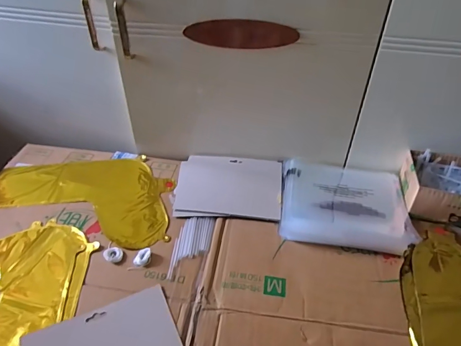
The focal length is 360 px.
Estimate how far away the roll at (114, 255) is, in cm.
58.6
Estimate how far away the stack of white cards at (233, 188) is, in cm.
72.1
